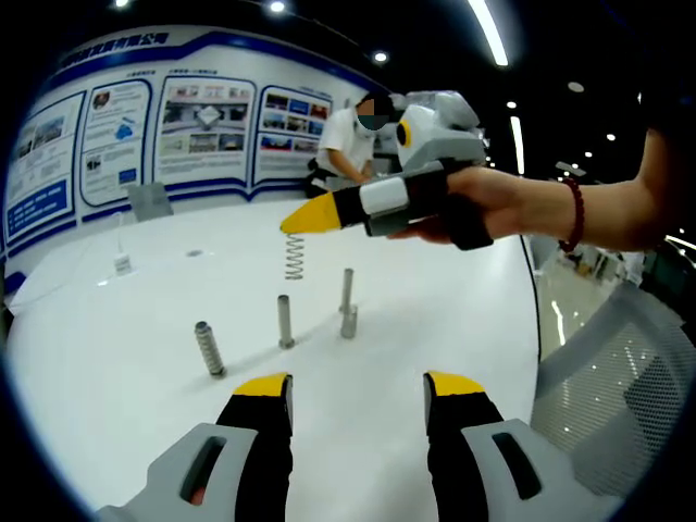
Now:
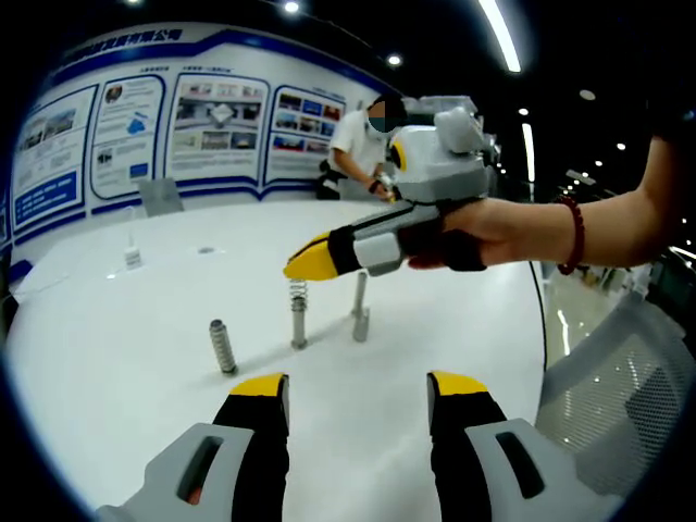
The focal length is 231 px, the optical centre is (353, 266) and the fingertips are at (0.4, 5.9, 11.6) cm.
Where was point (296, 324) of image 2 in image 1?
[282, 323]
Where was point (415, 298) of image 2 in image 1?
[406, 292]
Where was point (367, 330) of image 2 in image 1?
[356, 327]
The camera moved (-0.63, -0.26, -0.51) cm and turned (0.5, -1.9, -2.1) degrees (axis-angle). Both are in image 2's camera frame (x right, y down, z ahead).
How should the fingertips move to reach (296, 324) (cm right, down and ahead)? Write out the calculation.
Same point in image 1: (282, 323)
Lens distortion: small
With the camera's turn undone = (282, 323) rotated by (-0.5, 1.9, 2.1) degrees = (288, 322)
Parallax in x = 288 − 296 = -8 px, too small to triangulate
Estimated depth ≈ 21.7 cm
Right of the camera ≈ -5.6 cm
Down from the camera ≈ 5.7 cm
From the fingertips = (right, down, depth) − fingertips = (-5.6, 5.7, 21.7) − (0.4, 5.9, 11.6) = (-6.0, -0.2, 10.1) cm
Would closing now pinch that exact spot? no
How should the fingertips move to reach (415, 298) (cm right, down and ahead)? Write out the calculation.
Same point in image 1: (406, 292)
Lens distortion: small
With the camera's turn undone = (406, 292) rotated by (-0.5, 1.9, 2.1) degrees = (413, 296)
Parallax in x = 413 − 415 = -2 px, too small to triangulate
Estimated depth ≈ 36.1 cm
Right of the camera ≈ 10.1 cm
Down from the camera ≈ 5.2 cm
From the fingertips = (right, down, depth) − fingertips = (10.1, 5.2, 36.1) − (0.4, 5.9, 11.6) = (9.7, -0.7, 24.5) cm
Would closing now pinch that exact spot? no
